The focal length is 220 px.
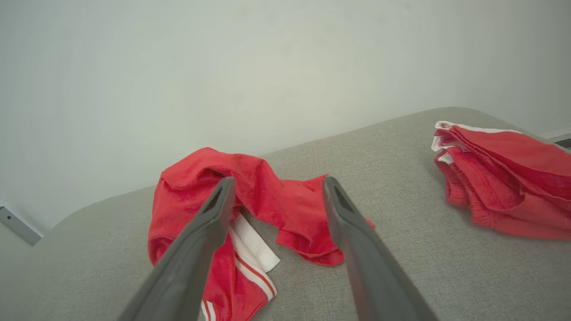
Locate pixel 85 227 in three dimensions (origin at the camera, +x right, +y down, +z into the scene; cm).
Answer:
(-41.6, 14.2, 44.1)

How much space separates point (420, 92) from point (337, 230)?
0.626m

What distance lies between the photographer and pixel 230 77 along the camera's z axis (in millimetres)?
549

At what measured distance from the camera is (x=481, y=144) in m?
0.225

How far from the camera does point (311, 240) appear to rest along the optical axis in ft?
0.707

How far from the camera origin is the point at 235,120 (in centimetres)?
60.5

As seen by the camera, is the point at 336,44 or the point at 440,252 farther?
the point at 336,44

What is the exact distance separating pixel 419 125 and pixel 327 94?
0.242m

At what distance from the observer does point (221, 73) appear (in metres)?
0.544

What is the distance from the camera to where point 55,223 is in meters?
0.805

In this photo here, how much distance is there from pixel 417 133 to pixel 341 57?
0.869 feet

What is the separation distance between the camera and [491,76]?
1.803ft

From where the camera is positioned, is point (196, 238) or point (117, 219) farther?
point (117, 219)

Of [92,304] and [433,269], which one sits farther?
[92,304]

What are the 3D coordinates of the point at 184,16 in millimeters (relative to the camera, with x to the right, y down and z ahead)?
(-227, -324, 486)

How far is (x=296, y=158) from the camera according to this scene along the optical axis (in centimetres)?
41.7

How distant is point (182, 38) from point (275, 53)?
0.221m

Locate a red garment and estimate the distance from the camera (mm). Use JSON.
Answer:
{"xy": [267, 200], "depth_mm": 238}
